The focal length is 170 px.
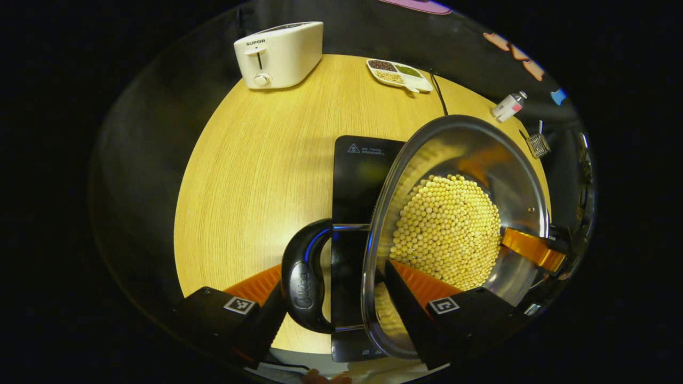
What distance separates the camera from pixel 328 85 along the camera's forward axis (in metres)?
0.258

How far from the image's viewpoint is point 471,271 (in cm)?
13.9

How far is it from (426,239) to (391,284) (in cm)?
6.2

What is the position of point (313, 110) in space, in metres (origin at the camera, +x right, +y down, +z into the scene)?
(-0.044, -0.147, 0.231)

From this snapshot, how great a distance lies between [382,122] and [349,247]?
215mm

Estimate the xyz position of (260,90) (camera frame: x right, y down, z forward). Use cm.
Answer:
(-15.1, -22.1, 23.5)

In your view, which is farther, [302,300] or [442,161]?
[442,161]

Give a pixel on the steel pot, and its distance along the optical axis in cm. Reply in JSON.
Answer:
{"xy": [459, 224], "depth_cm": 15.4}

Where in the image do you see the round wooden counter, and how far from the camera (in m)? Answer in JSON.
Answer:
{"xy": [256, 160], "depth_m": 0.195}

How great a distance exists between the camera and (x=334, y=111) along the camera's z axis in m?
0.235

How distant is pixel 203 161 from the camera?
183 mm

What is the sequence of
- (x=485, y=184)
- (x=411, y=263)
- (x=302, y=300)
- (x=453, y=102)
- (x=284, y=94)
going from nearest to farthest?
(x=302, y=300), (x=411, y=263), (x=485, y=184), (x=284, y=94), (x=453, y=102)

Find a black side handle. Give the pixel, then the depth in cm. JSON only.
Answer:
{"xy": [301, 282], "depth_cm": 9.0}

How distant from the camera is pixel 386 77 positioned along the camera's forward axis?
27.6 cm

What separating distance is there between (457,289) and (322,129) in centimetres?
24.9

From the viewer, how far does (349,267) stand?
13.2 centimetres

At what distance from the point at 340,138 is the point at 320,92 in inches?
6.60

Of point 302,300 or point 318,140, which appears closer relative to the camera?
point 302,300

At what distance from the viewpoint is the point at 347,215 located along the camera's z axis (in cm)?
14.2

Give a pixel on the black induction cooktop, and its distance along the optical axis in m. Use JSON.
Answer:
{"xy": [357, 170], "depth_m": 0.156}

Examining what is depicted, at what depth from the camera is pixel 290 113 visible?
0.734 ft
